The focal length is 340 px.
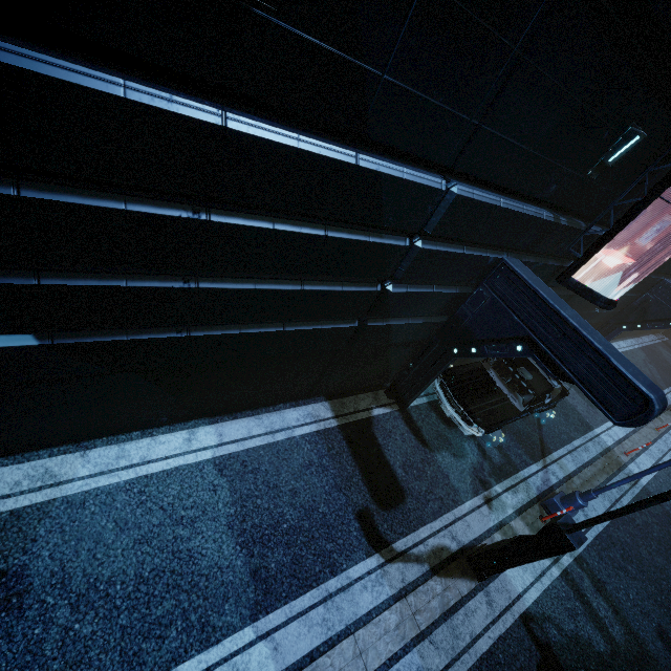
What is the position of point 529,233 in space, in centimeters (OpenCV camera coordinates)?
(380, -200, 656)

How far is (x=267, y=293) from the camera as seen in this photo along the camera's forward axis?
4785 mm

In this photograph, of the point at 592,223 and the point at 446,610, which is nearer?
the point at 446,610

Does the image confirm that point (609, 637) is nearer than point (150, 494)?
No

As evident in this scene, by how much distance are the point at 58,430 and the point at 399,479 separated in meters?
6.93

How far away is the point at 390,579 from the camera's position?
6.55 metres

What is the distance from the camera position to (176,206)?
3.39 metres

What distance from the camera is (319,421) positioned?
8.33 meters

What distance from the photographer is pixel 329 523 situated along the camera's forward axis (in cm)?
680

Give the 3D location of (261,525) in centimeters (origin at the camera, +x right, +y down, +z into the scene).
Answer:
(-138, 356, 628)

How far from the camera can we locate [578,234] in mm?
7461

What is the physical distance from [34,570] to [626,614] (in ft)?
40.4

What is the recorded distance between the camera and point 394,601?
634 centimetres

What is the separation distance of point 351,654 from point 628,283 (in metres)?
14.2

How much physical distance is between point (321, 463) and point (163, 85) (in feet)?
23.0

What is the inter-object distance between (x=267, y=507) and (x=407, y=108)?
270 inches

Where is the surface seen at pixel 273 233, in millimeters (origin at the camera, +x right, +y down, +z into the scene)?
(-752, -1233, 4047)

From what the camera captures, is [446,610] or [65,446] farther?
[446,610]

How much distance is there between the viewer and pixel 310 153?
11.4 ft

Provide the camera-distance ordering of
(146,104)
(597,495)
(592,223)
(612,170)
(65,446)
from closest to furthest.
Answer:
(146,104) → (65,446) → (612,170) → (592,223) → (597,495)

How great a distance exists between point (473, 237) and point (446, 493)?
20.4 feet

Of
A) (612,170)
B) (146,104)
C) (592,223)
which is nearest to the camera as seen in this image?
(146,104)

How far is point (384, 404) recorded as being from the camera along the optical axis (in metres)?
9.61
